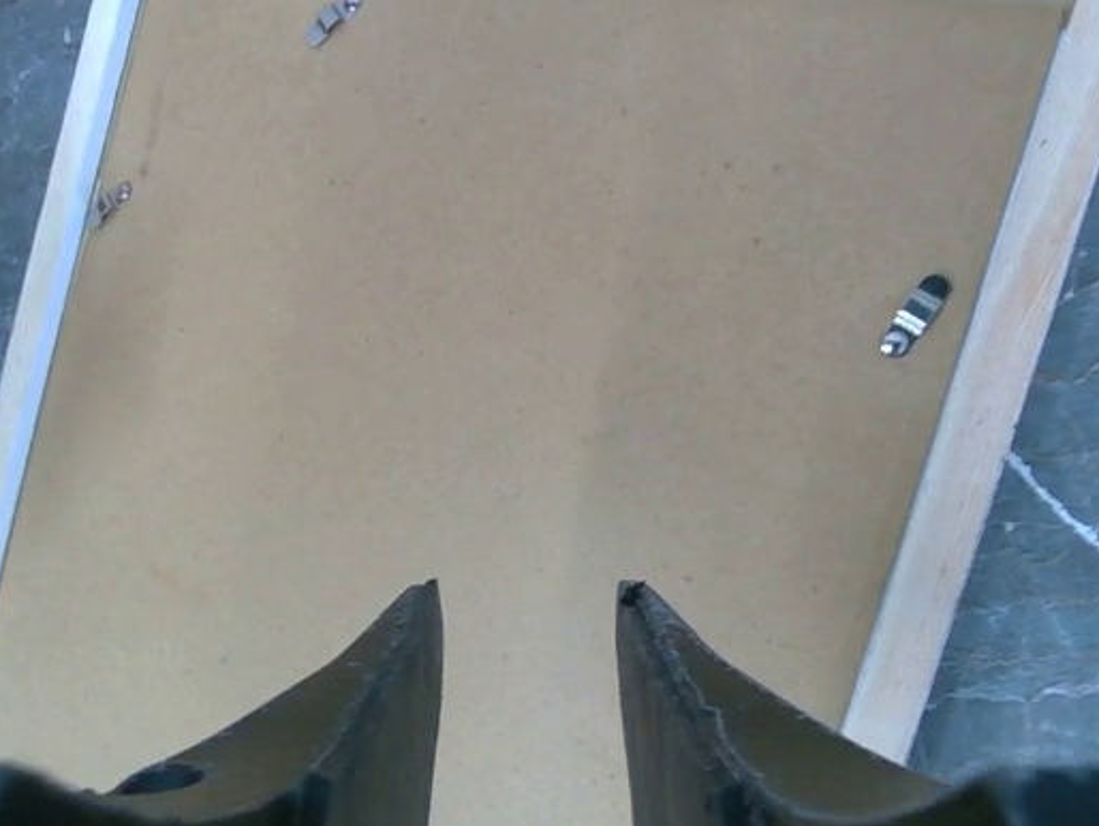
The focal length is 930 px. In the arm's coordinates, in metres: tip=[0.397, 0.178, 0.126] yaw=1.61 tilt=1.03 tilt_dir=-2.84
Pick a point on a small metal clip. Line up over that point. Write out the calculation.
Small metal clip: at (918, 313)
Going straight down, the gripper lands at: (699, 595)
Gap right in the image: about 0.059 m
Gap up in the image: about 0.072 m
Image right, in the arm's axes = (cos(yaw), sin(yaw)) = (cos(1.61), sin(1.61)) = (-0.039, 0.999)
Image up, in the arm's axes = (-sin(yaw), cos(yaw)) = (-0.999, -0.039)
Move = gap right * image right + gap up * image up = 0.059 * (-0.039, 0.999) + 0.072 * (-0.999, -0.039) = (-0.074, 0.056) m
Target = tip + move = (0.397, 0.178) + (-0.074, 0.056) = (0.323, 0.234) m
Distance to move = sqrt((-0.074)^2 + 0.056^2) = 0.093 m
Lined up to begin with (within 0.02 m)? 0.093 >= 0.02, so no
